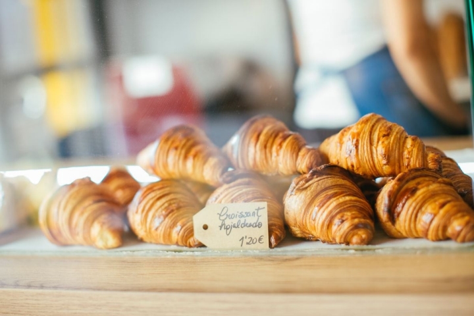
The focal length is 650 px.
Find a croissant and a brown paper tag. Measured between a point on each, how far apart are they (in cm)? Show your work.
Croissant: pixel (377, 149), depth: about 65.7 cm
Brown paper tag: pixel (233, 226), depth: about 68.0 cm
Difference in the image plane: about 16.7 cm
Depth difference = 68.0 - 65.7 = 2.3 cm
Straight-line distance = sqrt(difference in the image plane^2 + depth difference^2) = sqrt(16.7^2 + 2.3^2) = 16.9 cm
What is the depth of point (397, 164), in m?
0.657
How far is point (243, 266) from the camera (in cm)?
65.8
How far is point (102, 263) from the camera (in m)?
0.695
